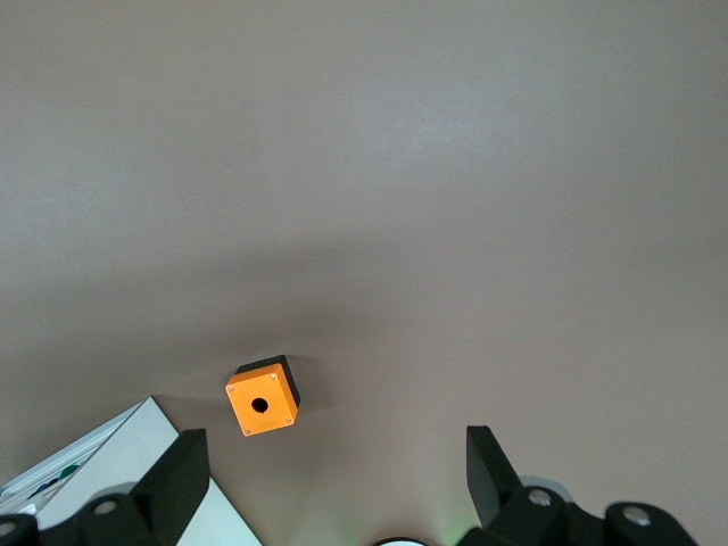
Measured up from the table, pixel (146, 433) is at 64 millimetres.
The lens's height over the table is 585 millimetres.
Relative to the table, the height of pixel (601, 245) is 0 millimetres.
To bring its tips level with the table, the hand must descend 437 millimetres.
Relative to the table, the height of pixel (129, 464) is 121 millimetres.
